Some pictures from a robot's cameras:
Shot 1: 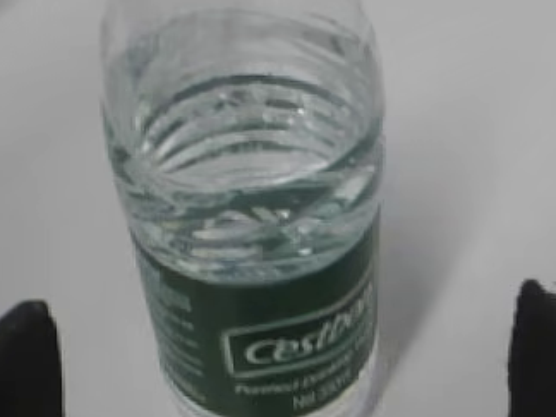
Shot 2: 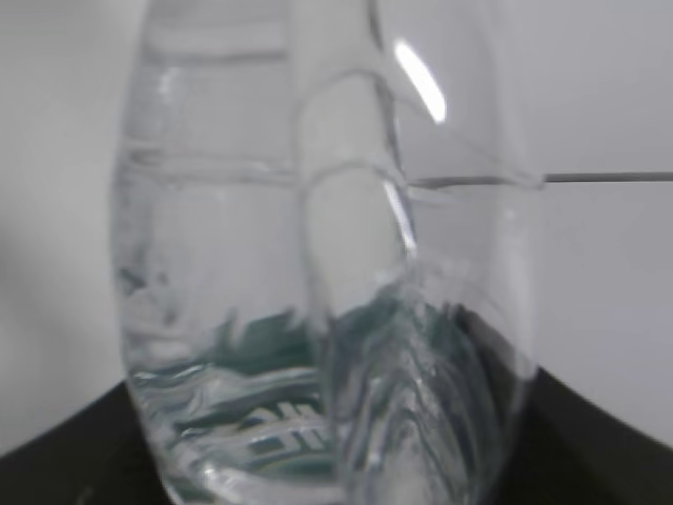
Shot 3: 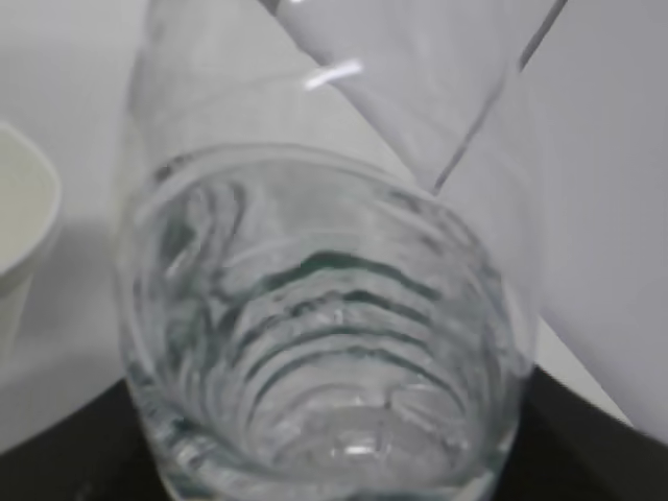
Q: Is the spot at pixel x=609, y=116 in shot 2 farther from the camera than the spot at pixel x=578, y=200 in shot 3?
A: No
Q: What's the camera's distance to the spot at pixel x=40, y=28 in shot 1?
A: Approx. 15.6 inches
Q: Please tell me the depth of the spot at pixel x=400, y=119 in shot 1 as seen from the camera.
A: Approx. 13.2 inches
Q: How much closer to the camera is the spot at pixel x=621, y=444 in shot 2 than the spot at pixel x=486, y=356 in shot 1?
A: 7.4 inches
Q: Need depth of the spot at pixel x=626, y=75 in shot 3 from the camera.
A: Approx. 13.6 inches
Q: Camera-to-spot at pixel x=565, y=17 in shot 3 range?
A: Approx. 14.8 inches
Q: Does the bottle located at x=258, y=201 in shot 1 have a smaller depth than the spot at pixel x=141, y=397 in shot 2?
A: No
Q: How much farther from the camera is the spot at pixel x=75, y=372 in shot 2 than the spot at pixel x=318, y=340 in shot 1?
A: 1.5 inches
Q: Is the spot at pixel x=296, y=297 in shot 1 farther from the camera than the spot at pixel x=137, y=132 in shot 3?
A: No
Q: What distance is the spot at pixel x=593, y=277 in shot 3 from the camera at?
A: Approx. 15.0 inches
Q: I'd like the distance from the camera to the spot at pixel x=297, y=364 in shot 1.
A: Approx. 7.9 inches
